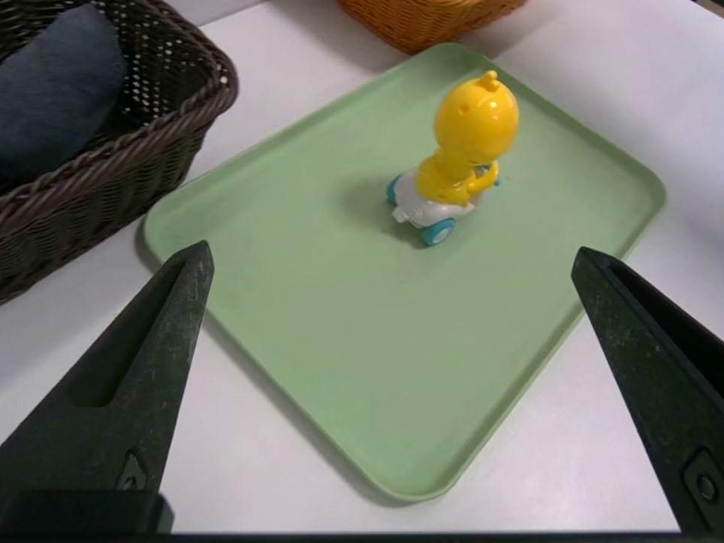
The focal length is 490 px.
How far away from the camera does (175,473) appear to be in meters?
0.263

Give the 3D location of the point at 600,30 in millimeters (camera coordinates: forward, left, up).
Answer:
(594, -291, 294)

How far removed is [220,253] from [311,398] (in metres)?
0.120

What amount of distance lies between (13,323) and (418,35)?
16.38 inches

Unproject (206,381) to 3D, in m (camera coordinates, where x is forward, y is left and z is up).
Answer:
(0.293, 0.095, -0.067)

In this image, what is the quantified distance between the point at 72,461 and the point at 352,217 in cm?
32.0

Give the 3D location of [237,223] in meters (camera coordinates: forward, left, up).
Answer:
(0.354, 0.091, 0.035)

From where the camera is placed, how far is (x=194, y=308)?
11.1cm

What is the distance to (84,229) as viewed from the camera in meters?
0.299

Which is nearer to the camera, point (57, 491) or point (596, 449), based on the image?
point (57, 491)

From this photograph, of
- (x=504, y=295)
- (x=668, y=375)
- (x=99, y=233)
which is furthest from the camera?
(x=504, y=295)

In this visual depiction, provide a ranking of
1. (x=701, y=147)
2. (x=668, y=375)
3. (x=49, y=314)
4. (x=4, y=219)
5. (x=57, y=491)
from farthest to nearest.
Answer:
(x=701, y=147), (x=49, y=314), (x=4, y=219), (x=668, y=375), (x=57, y=491)

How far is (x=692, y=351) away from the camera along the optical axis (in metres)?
0.089

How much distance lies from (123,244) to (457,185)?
9.31 inches

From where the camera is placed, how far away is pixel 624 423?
1.061 feet

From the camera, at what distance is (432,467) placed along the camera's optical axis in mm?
287

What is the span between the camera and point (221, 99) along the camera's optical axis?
281 mm

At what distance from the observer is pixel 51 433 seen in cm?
6.8

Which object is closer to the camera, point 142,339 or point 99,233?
point 142,339

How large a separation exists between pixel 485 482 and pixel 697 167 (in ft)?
1.290

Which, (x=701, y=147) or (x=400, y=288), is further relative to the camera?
(x=701, y=147)

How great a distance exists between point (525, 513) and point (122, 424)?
10.83 inches

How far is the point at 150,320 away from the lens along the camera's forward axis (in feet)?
0.305
